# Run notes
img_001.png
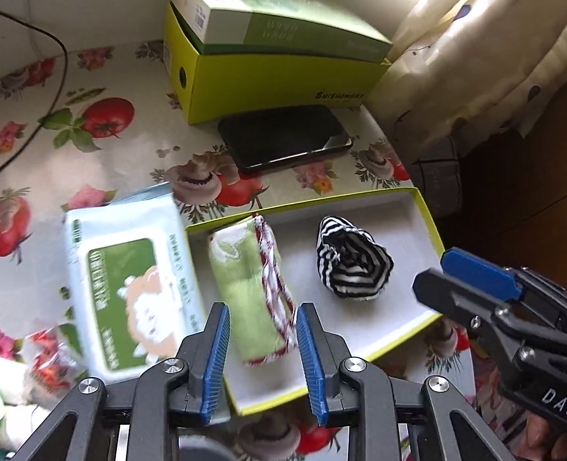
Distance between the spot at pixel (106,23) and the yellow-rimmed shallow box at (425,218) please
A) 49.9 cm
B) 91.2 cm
A)

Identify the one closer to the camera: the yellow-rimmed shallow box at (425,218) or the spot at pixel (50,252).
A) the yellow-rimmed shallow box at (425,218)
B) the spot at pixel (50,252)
B)

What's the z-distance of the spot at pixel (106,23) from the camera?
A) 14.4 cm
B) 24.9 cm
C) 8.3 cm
B)

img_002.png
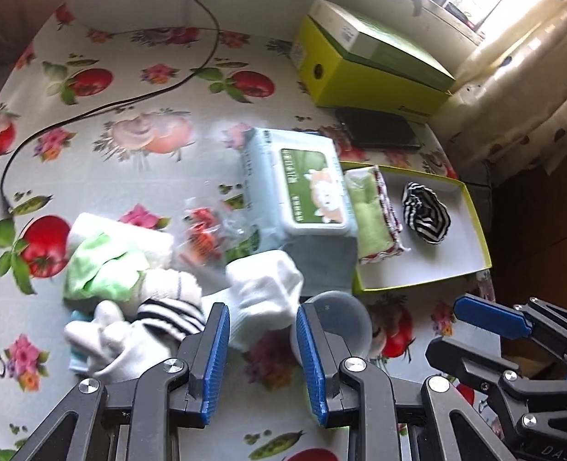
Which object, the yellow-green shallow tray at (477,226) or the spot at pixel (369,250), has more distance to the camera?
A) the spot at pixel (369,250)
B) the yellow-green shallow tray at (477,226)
B)

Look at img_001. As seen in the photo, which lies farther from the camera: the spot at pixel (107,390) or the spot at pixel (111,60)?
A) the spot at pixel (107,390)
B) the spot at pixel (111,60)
B)

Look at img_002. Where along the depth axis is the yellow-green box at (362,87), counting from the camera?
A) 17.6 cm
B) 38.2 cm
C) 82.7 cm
B)

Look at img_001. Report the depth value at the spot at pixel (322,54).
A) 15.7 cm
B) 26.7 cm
B)

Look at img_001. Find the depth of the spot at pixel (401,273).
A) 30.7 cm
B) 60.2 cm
A)

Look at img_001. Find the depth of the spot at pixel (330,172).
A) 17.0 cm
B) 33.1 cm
B)

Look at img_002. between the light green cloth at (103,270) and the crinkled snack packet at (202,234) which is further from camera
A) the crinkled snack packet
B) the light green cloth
A)

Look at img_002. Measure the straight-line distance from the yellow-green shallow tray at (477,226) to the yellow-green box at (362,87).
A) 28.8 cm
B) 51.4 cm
A)

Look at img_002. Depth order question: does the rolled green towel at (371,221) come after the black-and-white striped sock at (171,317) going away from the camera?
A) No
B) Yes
B)

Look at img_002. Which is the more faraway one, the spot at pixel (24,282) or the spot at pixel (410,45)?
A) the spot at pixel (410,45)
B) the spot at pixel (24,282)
A)

